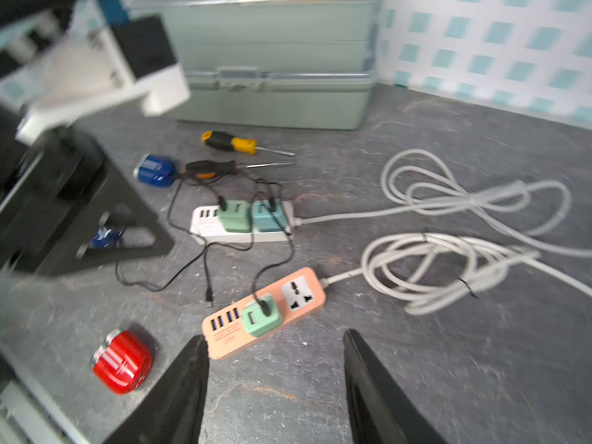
Q: Please verify whether the lens is less than 30 in from the spot at pixel (193, 255). Return a boolean.
A: true
Q: Please verify whether the lens is less than 30 in from the spot at pixel (331, 300). Return a boolean.
A: true
Q: Please verify whether the lens is less than 20 in from the spot at pixel (107, 380). Return a boolean.
A: true
